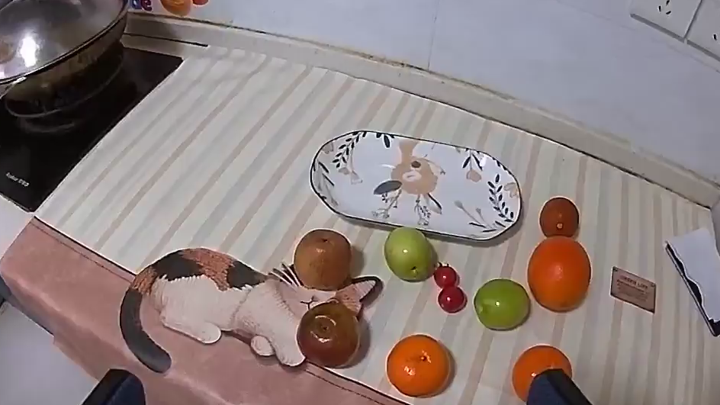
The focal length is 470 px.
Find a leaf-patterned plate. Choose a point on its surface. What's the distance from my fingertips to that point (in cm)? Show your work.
Where the fingertips would meet: at (332, 356), depth: about 13.1 cm
Leaf-patterned plate: at (378, 177), depth: about 62.4 cm
Ahead = object depth - fingertip depth = 62.4 - 13.1 = 49.3 cm
Right of the fingertips: about 6.1 cm
Down from the fingertips: about -11.2 cm
Total distance = sqrt(ahead^2 + right^2 + down^2) = sqrt(49.3^2 + 6.1^2 + (-11.2)^2) = 50.9 cm
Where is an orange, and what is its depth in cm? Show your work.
Pixel: (416, 366)
Opposite edges: (386, 365), (450, 365)
Span in the image = 450 - 386 = 64 px
Physical span: about 6.4 cm
Distance = focal length * physical span / span in the image = 470 * 6.4 / 64 = 47.0 cm
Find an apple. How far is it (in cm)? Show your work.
Pixel: (408, 252)
Opposite edges: (388, 234), (430, 275)
Span in the image = sqrt((430 - 388)^2 + (275 - 234)^2) = 59 px
Physical span: about 6.7 cm
Distance = focal length * physical span / span in the image = 470 * 6.7 / 59 = 53.4 cm
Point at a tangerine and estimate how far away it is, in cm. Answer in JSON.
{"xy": [535, 359], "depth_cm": 43.5}
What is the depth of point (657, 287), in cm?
53.1
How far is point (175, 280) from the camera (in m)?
0.537
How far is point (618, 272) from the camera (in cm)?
54.5
